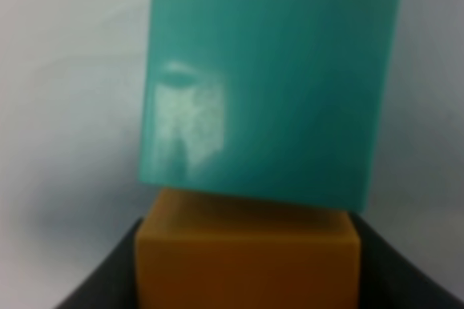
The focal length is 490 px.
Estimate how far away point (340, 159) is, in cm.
8.5
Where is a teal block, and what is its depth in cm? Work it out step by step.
Position in the image: (267, 65)
Edges: (148, 68), (381, 92)
Size in the image = sqrt((381 - 148)**2 + (92 - 68)**2) = 234 px
Physical size ~ 4.0 cm
Distance from the camera = focal length * physical size / size in the image = 490 * 4.0 / 234 = 8.4 cm
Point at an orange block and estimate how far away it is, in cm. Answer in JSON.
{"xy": [213, 252], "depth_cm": 9.2}
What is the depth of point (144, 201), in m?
0.13
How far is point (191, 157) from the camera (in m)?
0.09
